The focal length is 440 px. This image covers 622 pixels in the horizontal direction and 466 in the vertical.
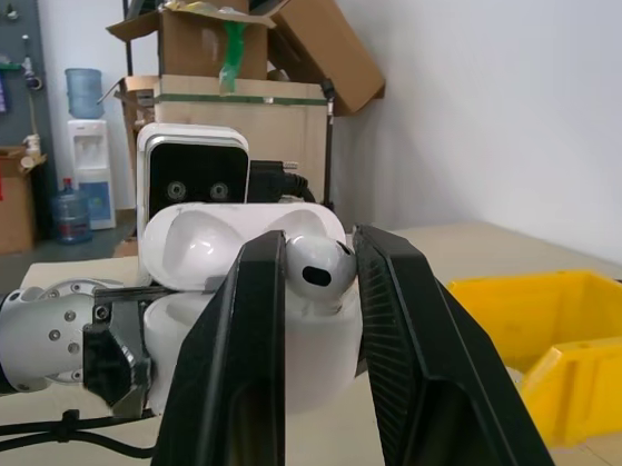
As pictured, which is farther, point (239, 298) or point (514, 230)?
point (514, 230)

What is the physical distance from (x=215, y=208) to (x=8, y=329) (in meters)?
0.154

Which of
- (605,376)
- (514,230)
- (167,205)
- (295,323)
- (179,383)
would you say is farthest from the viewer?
(514,230)

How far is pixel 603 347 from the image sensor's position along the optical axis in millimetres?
295

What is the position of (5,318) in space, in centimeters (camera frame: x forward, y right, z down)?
(21.7, -15.6, 4.4)

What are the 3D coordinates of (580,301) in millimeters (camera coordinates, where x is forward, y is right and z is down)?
(445, 268, 69)

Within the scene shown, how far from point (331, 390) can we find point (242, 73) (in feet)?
3.649

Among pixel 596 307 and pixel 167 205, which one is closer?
pixel 167 205

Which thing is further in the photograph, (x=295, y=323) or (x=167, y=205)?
(x=167, y=205)

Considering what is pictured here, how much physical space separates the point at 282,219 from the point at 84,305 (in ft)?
0.461

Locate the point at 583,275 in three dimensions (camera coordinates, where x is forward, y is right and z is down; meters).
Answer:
(0.441, 0.269, 0.042)

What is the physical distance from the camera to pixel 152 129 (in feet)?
0.588

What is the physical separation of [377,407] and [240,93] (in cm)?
110.4

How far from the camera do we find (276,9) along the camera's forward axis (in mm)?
1102

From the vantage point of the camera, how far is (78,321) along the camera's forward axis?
0.218 m

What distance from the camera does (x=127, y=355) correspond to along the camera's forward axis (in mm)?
119

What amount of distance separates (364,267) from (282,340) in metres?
0.031

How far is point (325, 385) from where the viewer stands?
110 mm

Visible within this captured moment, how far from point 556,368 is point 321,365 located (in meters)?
0.245

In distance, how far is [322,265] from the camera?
0.308ft

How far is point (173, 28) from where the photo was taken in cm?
101.4

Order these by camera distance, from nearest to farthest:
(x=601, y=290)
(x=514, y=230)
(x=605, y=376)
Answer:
(x=605, y=376)
(x=601, y=290)
(x=514, y=230)

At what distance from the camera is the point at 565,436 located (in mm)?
317
